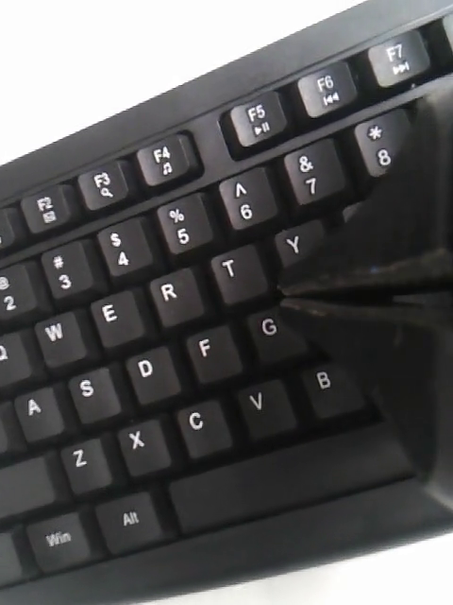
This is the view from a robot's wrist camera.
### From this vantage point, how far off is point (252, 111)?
5.0 in.

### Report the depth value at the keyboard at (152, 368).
5.3 in.

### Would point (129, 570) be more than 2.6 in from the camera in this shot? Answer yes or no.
Yes.

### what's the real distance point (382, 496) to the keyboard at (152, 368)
2.9 in.

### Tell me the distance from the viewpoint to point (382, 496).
5.1 in.

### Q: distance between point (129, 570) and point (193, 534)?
0.9 in.

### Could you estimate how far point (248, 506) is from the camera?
5.3 in.

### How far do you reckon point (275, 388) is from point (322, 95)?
3.1 in.

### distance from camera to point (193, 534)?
5.5 in.

